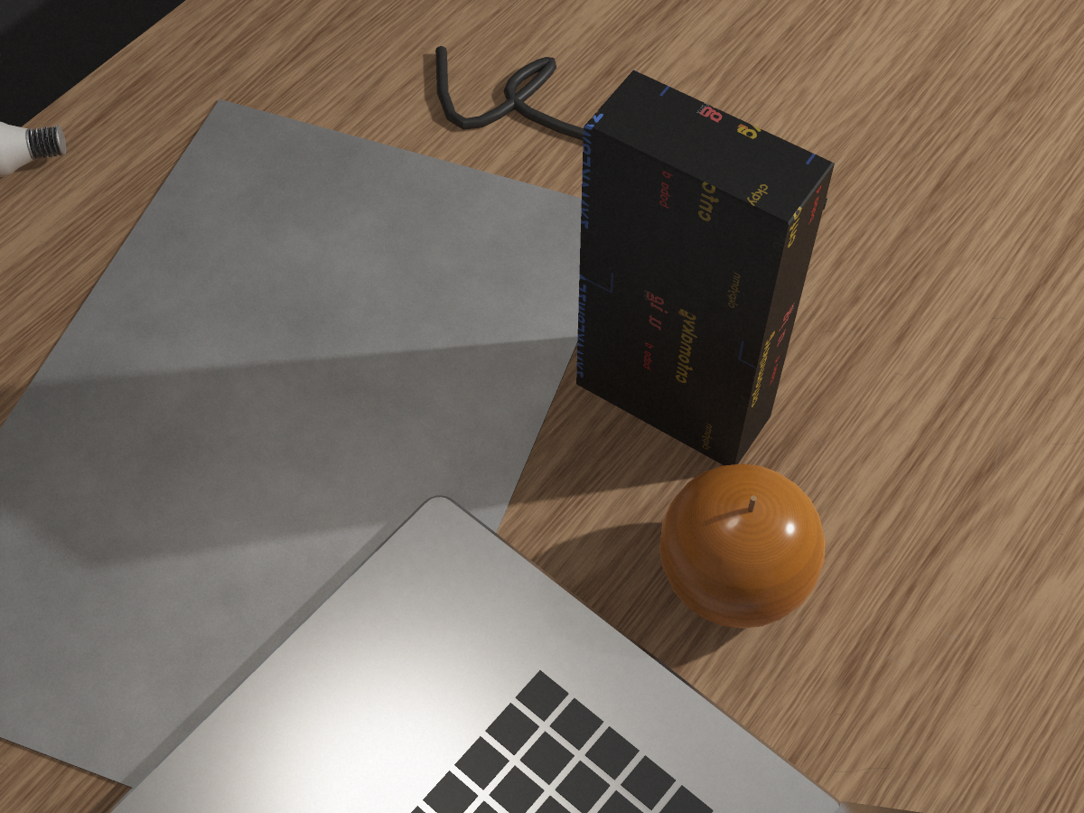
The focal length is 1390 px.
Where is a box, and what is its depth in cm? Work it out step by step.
Pixel: (691, 263)
Edges: (580, 242), (799, 298)
Apparent size = √((799 − 580)² + (298 − 242)²) = 226 px
Actual size ≈ 9.5 cm
Distance = focal length × actual size / apparent size = 1390 × 9.5 / 226 = 58.4 cm
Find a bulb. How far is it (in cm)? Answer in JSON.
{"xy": [28, 145], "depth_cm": 74.6}
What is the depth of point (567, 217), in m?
0.742
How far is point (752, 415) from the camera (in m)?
0.630
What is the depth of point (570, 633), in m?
0.603
